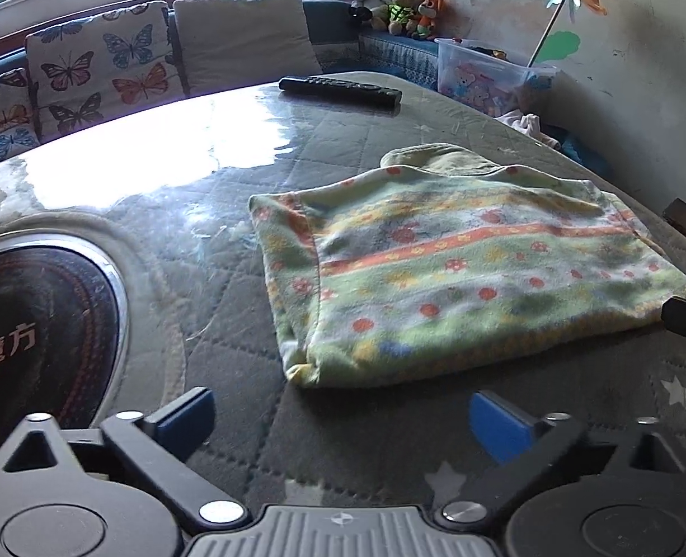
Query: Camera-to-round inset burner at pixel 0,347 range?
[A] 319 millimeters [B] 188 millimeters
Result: B
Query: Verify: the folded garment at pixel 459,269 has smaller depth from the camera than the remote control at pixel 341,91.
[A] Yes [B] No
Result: A
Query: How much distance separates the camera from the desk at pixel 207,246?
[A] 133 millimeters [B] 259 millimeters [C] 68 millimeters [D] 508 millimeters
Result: B
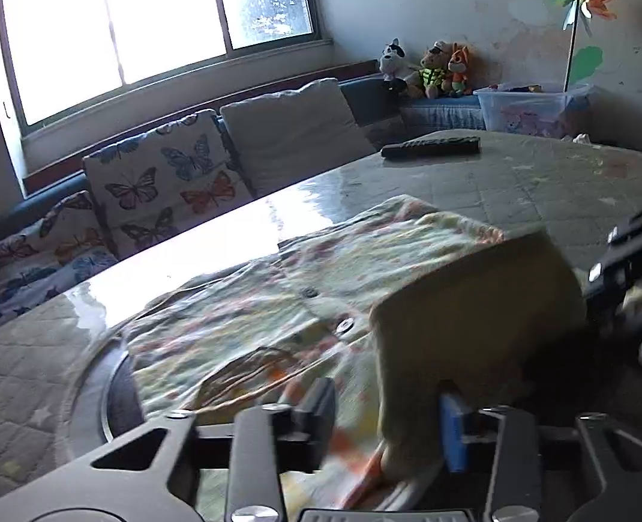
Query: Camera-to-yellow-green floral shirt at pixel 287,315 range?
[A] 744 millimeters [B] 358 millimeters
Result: B
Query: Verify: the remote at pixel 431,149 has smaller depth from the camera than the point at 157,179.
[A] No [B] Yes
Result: B
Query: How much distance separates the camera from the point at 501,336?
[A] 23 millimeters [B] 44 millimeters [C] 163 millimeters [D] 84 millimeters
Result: C
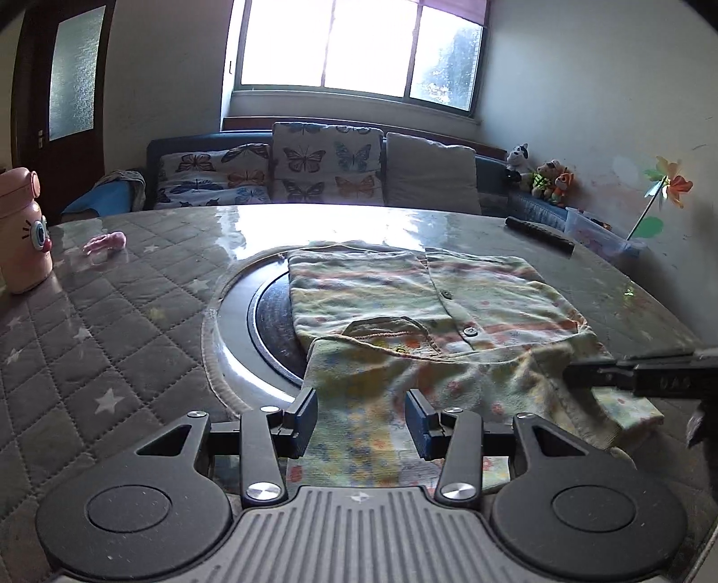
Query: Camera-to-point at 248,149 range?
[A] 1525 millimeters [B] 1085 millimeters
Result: A
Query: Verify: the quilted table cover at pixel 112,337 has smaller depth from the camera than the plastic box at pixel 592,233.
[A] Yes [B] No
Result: A
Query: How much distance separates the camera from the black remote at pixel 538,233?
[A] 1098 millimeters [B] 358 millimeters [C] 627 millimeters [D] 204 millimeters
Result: C
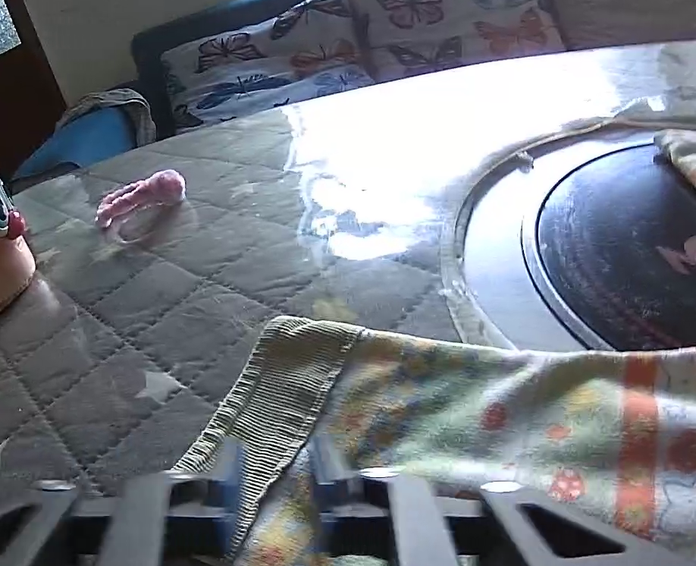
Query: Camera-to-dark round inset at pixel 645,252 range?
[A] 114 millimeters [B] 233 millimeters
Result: B
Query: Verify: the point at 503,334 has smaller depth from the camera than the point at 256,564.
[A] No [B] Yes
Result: A
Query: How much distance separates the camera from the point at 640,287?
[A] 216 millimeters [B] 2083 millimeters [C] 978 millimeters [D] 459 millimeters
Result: A
